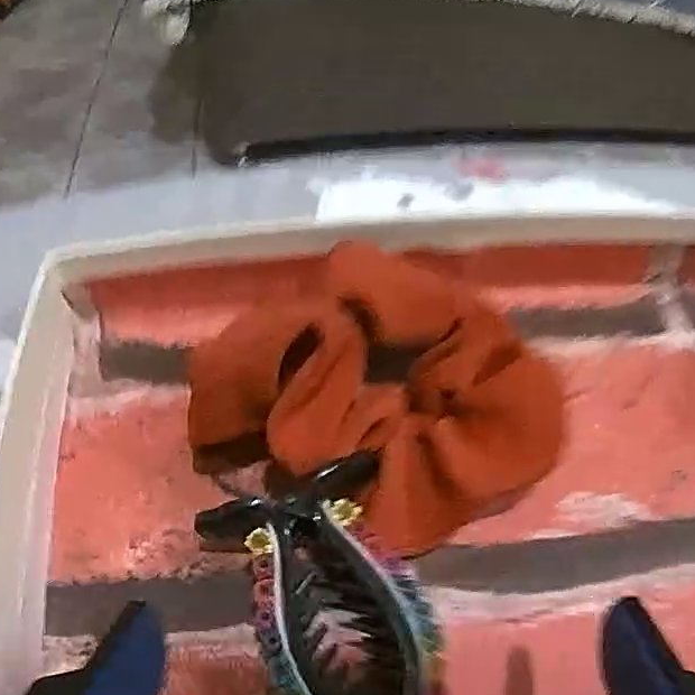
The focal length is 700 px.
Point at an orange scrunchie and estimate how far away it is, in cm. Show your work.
Location: (469, 429)
Opposite edges: (230, 325), (545, 471)
Size in the image = √((545 − 230)² + (471 − 325)²) = 347 px
Physical size ≈ 8.5 cm
Distance from the camera = focal length × physical size ÷ size in the image = 700 × 8.5 ÷ 347 = 17.1 cm
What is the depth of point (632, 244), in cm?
22.2
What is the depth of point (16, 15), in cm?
208.7
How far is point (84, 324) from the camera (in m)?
0.215
